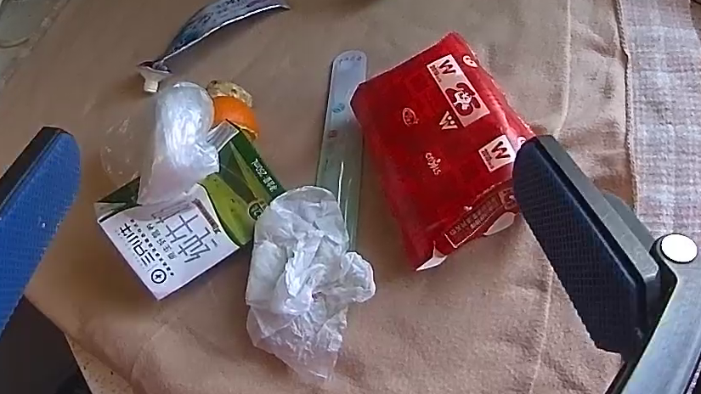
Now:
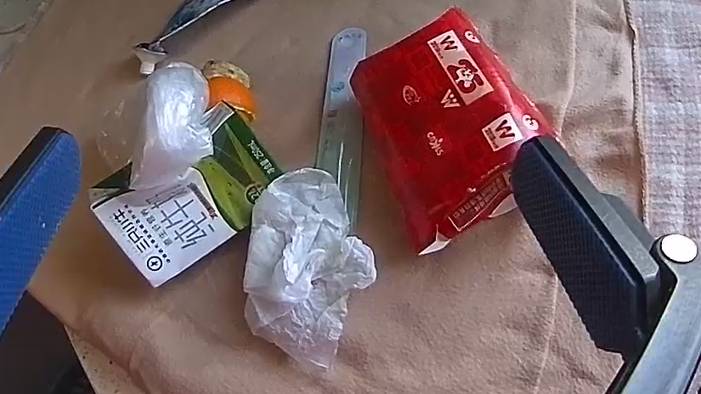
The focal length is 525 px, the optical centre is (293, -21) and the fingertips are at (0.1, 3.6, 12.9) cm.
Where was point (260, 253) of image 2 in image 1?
[262, 268]
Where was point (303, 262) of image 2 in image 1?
[304, 277]
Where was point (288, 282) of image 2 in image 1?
[290, 295]
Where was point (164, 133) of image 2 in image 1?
[172, 151]
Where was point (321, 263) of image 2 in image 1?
[322, 278]
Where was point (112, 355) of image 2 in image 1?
[113, 365]
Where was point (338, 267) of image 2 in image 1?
[338, 282]
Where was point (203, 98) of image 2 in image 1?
[208, 116]
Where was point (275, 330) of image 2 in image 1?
[276, 342]
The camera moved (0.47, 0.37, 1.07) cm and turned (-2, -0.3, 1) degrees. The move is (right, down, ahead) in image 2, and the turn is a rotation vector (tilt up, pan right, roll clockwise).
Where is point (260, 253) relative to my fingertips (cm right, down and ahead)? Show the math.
Same point in image 1: (262, 268)
Lens distortion: noticeable, but triangulation still works here
With the camera's turn undone = (262, 268) rotated by (2, 0.3, -1) degrees = (270, 245)
Disparity in x = 270 − 260 = 10 px
Pixels from centre = 270 − 293 = -23 px
Depth = (focal length × move right − pixels from centre × move ahead) / disparity = (525 × 0.47 − (-23) × 1.07) / 10 = (246.75 − (-24.61)) / 10 = 271.36 / 10 = 27.1 cm
Right of the camera ≈ -1.9 cm
Down from the camera ≈ 15.7 cm
From the fingertips = (right, down, depth) − fingertips = (-1.9, 15.7, 27.1) − (0.1, 3.6, 12.9) = (-2.0, 12.1, 14.2) cm
Between the fingers? no
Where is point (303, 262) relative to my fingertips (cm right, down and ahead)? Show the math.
Same point in image 1: (304, 277)
Lens distortion: too large to triangulate
Depth ≈ 24.9 cm
Right of the camera ≈ 0.5 cm
Down from the camera ≈ 15.0 cm
From the fingertips = (right, down, depth) − fingertips = (0.5, 15.0, 24.9) − (0.1, 3.6, 12.9) = (0.4, 11.4, 12.0) cm
Between the fingers? no
